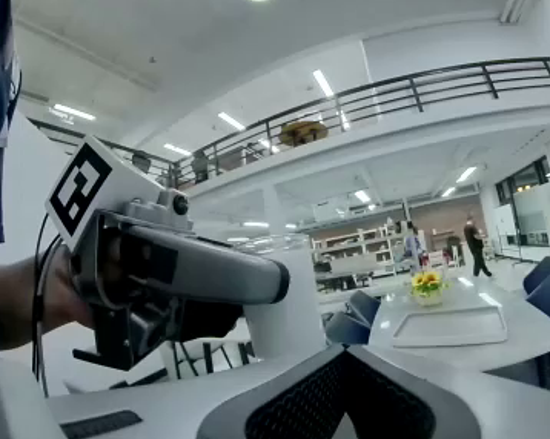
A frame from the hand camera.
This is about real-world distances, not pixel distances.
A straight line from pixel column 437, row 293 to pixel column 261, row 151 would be 13.0 ft long.
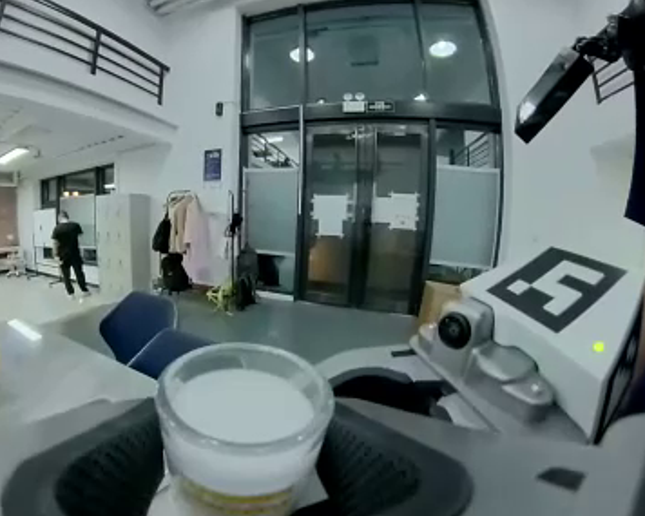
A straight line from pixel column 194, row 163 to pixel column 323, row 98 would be 6.7 ft long.
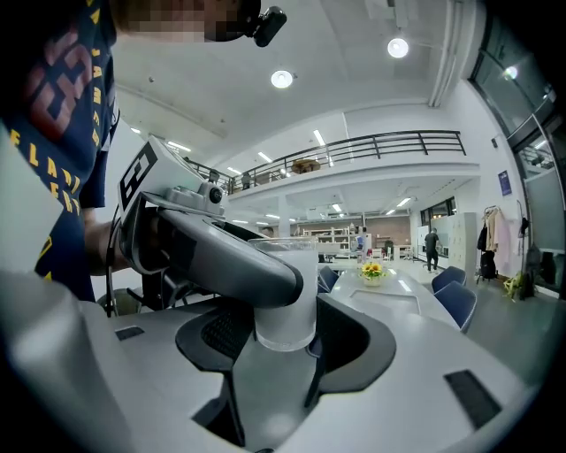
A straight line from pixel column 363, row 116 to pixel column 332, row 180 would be 8.1 ft long.
